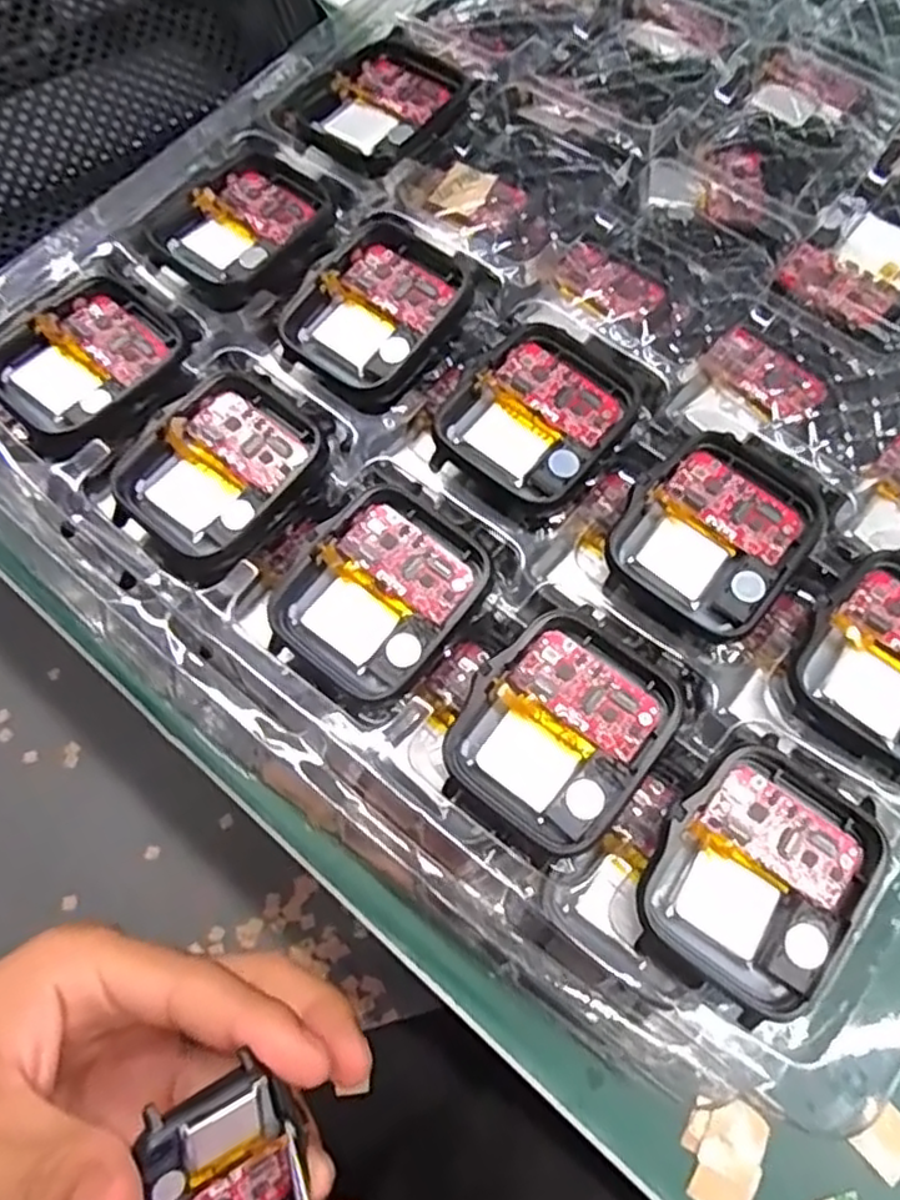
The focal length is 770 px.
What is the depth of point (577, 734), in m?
0.15
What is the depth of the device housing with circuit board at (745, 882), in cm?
14.8
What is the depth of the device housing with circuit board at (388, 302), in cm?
19.5
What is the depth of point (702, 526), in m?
0.17
